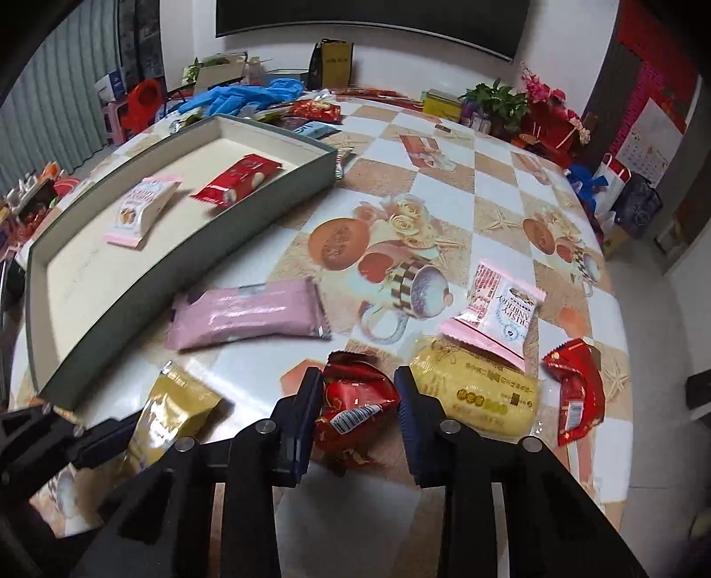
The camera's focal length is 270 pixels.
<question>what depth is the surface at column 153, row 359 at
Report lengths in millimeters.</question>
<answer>I'd say 125mm.</answer>
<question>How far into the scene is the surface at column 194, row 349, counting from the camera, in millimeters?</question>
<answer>I'd estimate 133mm.</answer>
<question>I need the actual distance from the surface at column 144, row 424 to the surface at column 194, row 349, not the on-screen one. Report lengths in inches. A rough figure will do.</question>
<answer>2in or so.</answer>
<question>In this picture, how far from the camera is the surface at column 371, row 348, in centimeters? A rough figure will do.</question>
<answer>Close to 14cm.</answer>
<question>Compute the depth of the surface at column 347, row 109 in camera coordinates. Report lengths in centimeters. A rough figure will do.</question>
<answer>The camera is 34cm from the surface at column 347, row 109.</answer>
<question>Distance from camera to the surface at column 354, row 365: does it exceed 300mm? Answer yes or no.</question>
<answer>no</answer>
